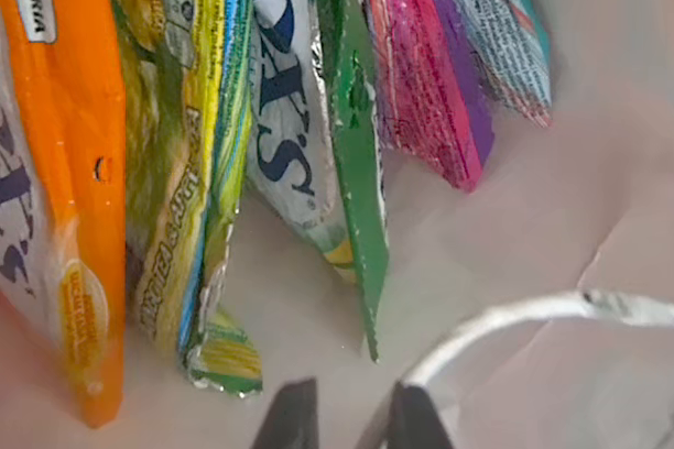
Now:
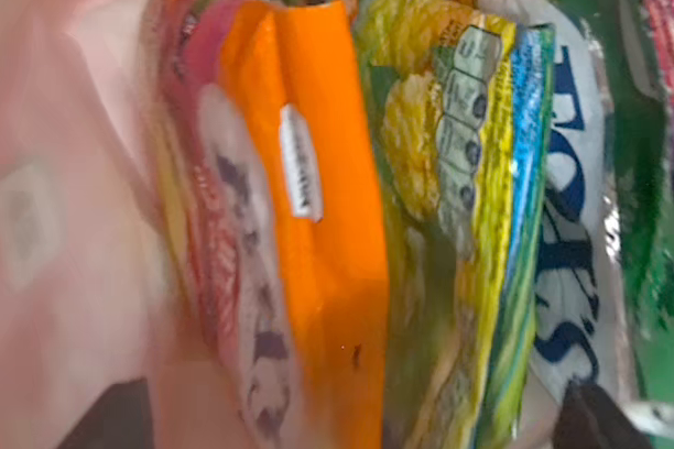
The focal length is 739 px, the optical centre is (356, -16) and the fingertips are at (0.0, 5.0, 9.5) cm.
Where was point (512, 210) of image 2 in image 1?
[225, 14]
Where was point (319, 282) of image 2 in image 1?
[57, 102]
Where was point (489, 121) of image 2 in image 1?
out of view
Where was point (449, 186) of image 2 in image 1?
[173, 5]
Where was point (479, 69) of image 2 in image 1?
out of view
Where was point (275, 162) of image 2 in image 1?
out of view
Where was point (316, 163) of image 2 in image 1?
out of view
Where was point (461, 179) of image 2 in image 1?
out of view
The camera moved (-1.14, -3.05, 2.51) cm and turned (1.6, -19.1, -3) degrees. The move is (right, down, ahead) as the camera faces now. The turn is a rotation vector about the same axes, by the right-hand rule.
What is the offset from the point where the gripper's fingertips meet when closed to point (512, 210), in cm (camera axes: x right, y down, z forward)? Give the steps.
Same point in image 1: (225, 14)
Lens distortion: small
With the camera's turn undone = (225, 14) rotated by (-1.6, 19.1, 3) degrees = (472, 34)
Parallax in y = 34 - 210 = -176 px
Pixels from centre = 34 - (-16) = 50 px
Depth = (focal length × move down - pixels from centre × move ahead) / parallax = (739 × (-3.05) - 50 × 2.51) / (-176) = (-2253.95 - 125.5) / (-176) = -2379.45 / (-176) = 13.5 cm
Right of the camera ≈ 2.9 cm
Down from the camera ≈ 3.9 cm
Offset = (right, down, depth) - fingertips = (2.9, 3.9, 13.5) - (0.0, 5.0, 9.5) = (2.9, -1.1, 4.0) cm
Between the fingers? no
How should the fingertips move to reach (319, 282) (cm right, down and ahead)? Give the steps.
Same point in image 1: (57, 102)
Lens distortion: small
With the camera's turn undone = (57, 102) rotated by (-1.6, 19.1, 3) degrees = (312, 105)
Parallax in y = 105 - 282 = -177 px
Pixels from centre = 105 - (-16) = 121 px
Depth = (focal length × move down - pixels from centre × move ahead) / parallax = (739 × (-3.05) - 121 × 2.51) / (-177) = (-2253.95 - 303.71) / (-177) = -2557.66 / (-177) = 14.5 cm
Right of the camera ≈ -0.7 cm
Down from the camera ≈ 5.4 cm
Offset = (right, down, depth) - fingertips = (-0.7, 5.4, 14.5) - (0.0, 5.0, 9.5) = (-0.7, 0.4, 5.0) cm
Between the fingers? no
